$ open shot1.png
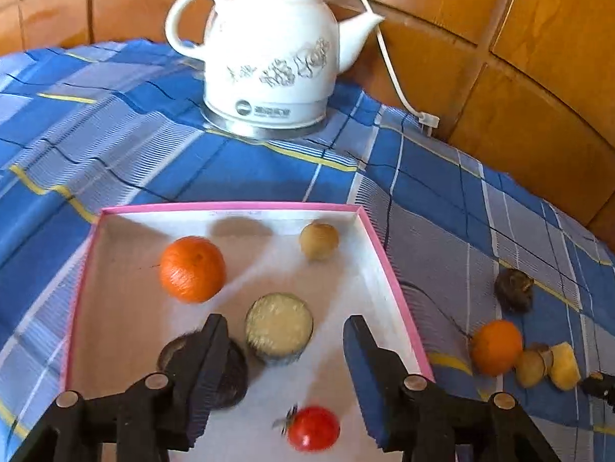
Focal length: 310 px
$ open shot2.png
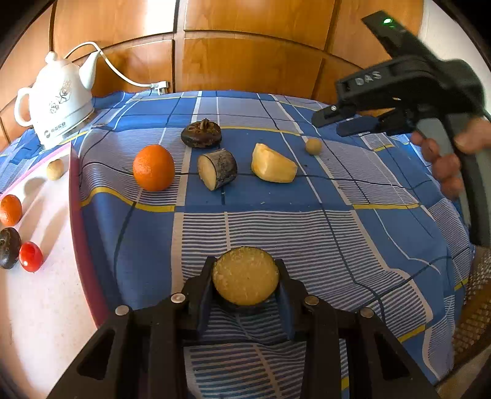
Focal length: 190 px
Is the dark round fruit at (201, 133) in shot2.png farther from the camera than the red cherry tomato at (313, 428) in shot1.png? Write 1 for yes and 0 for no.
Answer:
1
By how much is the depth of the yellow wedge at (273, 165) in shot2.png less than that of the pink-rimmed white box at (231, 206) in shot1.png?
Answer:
3.2 cm
